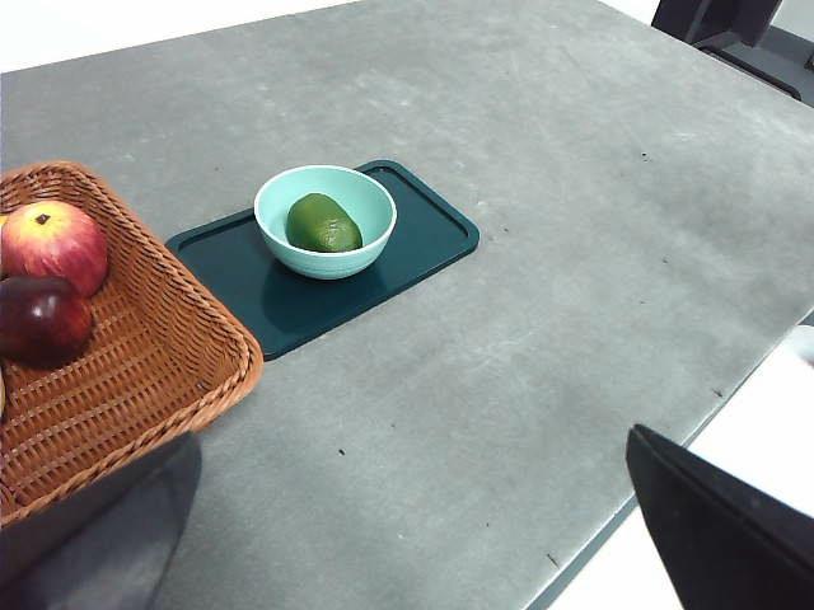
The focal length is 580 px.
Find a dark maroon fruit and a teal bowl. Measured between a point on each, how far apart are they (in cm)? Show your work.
Dark maroon fruit: pixel (41, 319), depth ≈ 38.2 cm
Teal bowl: pixel (314, 263), depth ≈ 48.3 cm
Gap across the image ≈ 16.7 cm
Depth gap = 48.3 - 38.2 = 10.1 cm
Distance = sqrt(gap across the image^2 + depth gap^2) = sqrt(16.7^2 + 10.1^2) = 19.5 cm
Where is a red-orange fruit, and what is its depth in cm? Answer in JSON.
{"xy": [55, 245], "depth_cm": 41.4}
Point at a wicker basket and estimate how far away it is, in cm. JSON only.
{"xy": [141, 383], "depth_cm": 42.1}
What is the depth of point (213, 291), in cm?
49.7
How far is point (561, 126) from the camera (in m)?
0.756
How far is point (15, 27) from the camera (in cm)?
66.0
